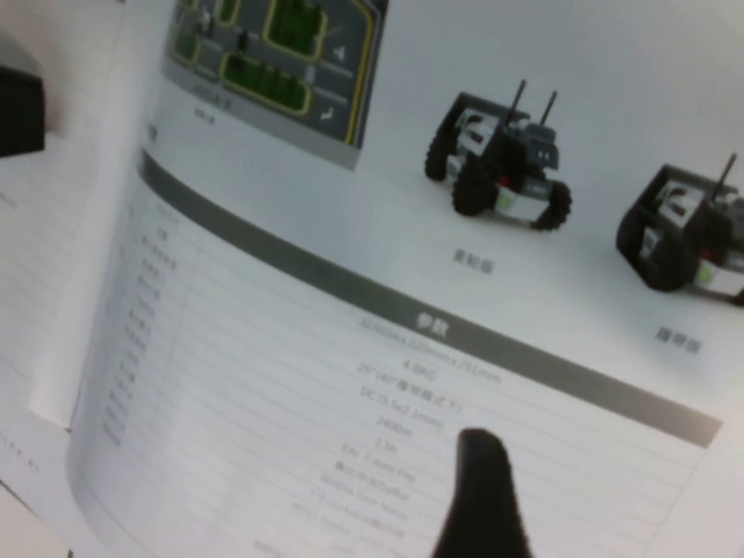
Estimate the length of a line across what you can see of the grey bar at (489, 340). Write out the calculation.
True size: about 15.3 cm
Opposite edges: (143, 179), (710, 443)
Size in the image = sqrt((710 - 143)^2 + (443 - 179)^2) = 625 px
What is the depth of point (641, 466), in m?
0.154
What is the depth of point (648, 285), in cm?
14.4
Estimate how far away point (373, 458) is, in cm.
17.0
